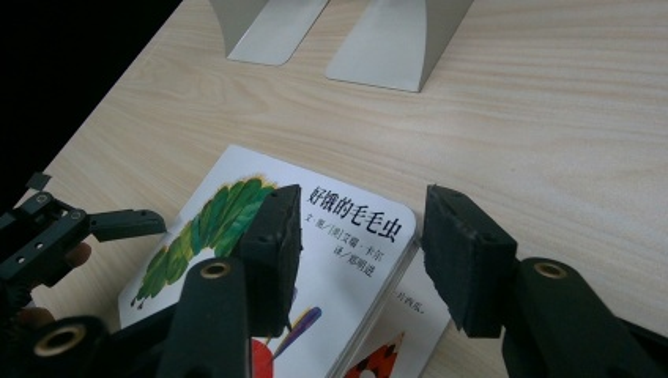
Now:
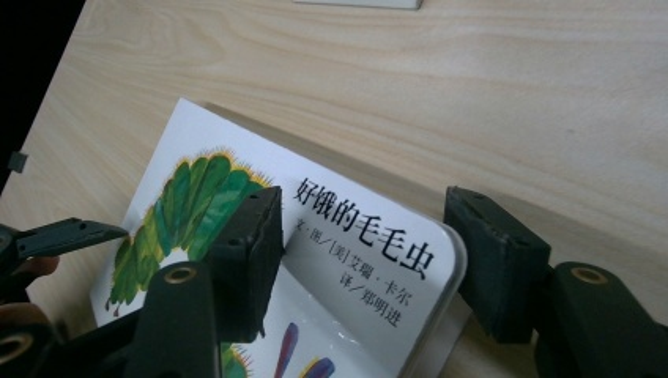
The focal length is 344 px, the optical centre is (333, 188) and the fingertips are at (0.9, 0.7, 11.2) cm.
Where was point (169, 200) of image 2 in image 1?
[206, 215]
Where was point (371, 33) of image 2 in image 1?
[385, 104]
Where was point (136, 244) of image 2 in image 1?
[170, 251]
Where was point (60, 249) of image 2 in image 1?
[122, 229]
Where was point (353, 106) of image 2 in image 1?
[371, 149]
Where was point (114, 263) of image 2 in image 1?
[146, 269]
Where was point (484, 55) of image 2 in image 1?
[461, 123]
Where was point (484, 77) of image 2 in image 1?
[461, 136]
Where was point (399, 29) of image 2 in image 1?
[405, 103]
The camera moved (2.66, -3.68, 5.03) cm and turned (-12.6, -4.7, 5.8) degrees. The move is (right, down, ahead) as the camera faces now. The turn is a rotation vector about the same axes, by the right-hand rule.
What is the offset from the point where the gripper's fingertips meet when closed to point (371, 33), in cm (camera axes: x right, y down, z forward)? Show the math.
Match in image 1: (385, 104)
Lens distortion: small
With the camera's turn undone = (385, 104) rotated by (12.6, 4.7, -5.8) degrees = (406, 9)
Shift in x = 406 − 371 = 35 px
Pixels from centre = 406 − 333 = 73 px
Depth = (focal length × move right − pixels from centre × move ahead) / shift = (344 × 2.66 − 73 × 5.03) / 35 = (915.04 − 367.19) / 35 = 547.85 / 35 = 15.7 cm
Right of the camera = (x − centre x) × depth / focal length = (371 − 333) × 15.7 / 344 = 1.7 cm
Down from the camera = (y − centre y) × depth / focal length = (33 − 188) × 15.7 / 344 = -7.1 cm
Offset = (right, down, depth) − fingertips = (1.7, -7.1, 15.7) − (0.9, 0.7, 11.2) = (0.8, -7.8, 4.5) cm
Would closing now pinch that exact spot? no
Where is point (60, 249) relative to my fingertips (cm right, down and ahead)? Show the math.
Match in image 1: (122, 229)
Lens distortion: small
With the camera's turn undone = (122, 229) rotated by (12.6, 4.7, -5.8) degrees = (162, 172)
Shift in x = 162 − 60 = 102 px
Pixels from centre = 162 − 333 = -171 px
Depth = (focal length × move right − pixels from centre × move ahead) / shift = (344 × 2.66 − (-171) × 5.03) / 102 = (915.04 − (-860.13)) / 102 = 1775.17 / 102 = 17.4 cm
Right of the camera ≈ -14.0 cm
Down from the camera ≈ 3.1 cm
Offset = (right, down, depth) − fingertips = (-14.0, 3.1, 17.4) − (0.9, 0.7, 11.2) = (-14.9, 2.4, 6.2) cm
Would closing now pinch that exact spot? no
